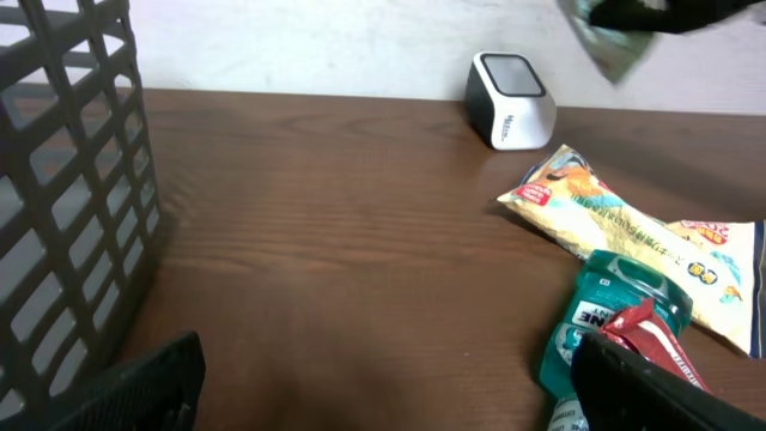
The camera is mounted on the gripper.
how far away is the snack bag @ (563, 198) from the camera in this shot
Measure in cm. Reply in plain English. 33.9 cm.
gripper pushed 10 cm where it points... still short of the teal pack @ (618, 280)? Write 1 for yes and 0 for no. 1
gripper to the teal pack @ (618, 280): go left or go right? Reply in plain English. The answer is right.
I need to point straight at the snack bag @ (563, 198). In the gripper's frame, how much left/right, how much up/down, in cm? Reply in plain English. To center the snack bag @ (563, 198) on the tool axis, the gripper moves 15.6 cm right and 6.3 cm down.
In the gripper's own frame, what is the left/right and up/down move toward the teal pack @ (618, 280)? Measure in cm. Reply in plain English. The in-plane displacement from the gripper axis to the teal pack @ (618, 280) amounts to 16.9 cm right and 9.3 cm down.
